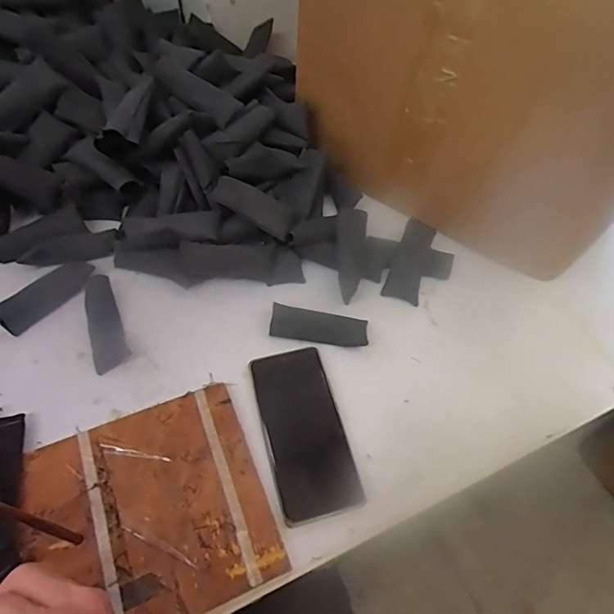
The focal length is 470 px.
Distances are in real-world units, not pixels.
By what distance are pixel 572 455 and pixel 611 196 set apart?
3.214 feet

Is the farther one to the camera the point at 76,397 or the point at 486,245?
the point at 486,245

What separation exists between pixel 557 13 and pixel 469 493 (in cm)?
105.2

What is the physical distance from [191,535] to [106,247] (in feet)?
1.112

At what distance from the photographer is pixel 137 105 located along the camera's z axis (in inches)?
21.31

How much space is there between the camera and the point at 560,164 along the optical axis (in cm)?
46.9

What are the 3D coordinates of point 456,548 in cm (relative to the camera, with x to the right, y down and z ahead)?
(34.6, 55.8, 109.5)

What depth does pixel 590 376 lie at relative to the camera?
20.11 inches

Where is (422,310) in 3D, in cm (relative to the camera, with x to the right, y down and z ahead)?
(13.4, 0.4, 55.1)

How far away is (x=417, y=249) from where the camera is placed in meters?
0.562

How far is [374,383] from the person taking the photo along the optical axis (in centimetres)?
49.3

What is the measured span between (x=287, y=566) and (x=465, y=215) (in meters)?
0.414

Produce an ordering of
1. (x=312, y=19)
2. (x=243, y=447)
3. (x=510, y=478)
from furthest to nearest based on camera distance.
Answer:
(x=510, y=478)
(x=312, y=19)
(x=243, y=447)

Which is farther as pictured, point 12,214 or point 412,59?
point 12,214

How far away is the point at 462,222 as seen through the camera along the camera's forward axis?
564 millimetres

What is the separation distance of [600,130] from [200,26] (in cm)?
57.4

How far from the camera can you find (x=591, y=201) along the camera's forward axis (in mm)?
481

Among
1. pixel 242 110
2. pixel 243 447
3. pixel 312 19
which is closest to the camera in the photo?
pixel 243 447

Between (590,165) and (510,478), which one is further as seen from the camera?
(510,478)

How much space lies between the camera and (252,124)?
1.857ft

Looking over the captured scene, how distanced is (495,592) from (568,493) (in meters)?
0.323

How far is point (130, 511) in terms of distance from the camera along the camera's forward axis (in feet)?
1.327

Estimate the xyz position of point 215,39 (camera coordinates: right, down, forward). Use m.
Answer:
(-0.139, -0.406, 0.718)
